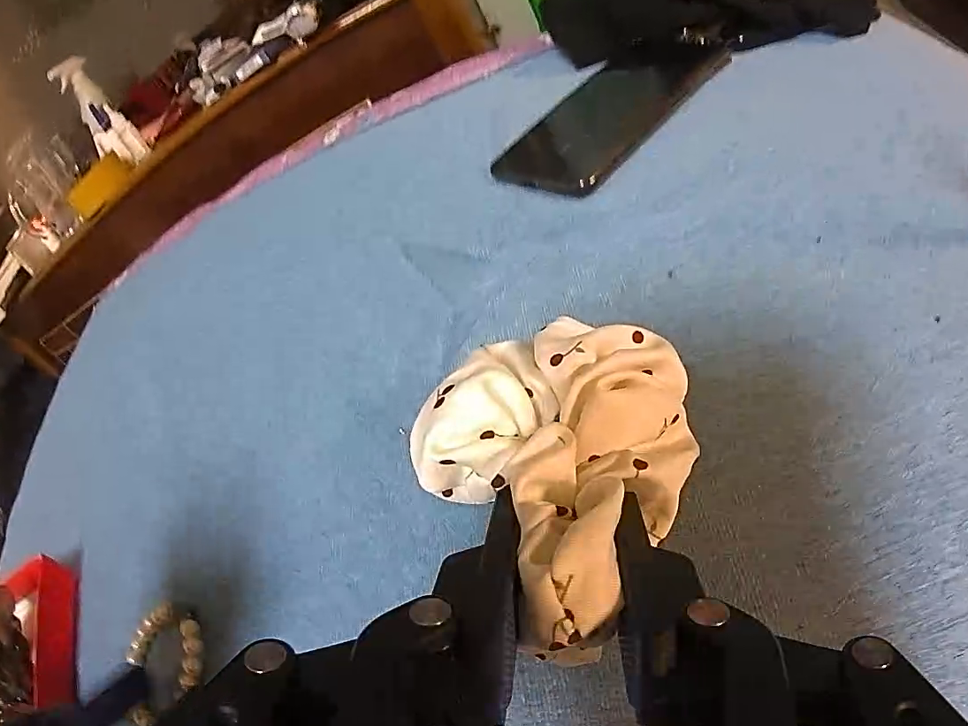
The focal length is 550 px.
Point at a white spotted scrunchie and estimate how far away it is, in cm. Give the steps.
Location: (576, 416)
Edges: (426, 400), (667, 533)
Size in the image = √((667 − 426)² + (533 − 400)²) = 275 px
Real size ≈ 6.5 cm
Distance from the camera = focal length × real size / size in the image = 550 × 6.5 / 275 = 13.0 cm
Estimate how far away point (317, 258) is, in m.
0.317
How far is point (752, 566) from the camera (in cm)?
13.6
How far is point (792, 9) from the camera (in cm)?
28.5
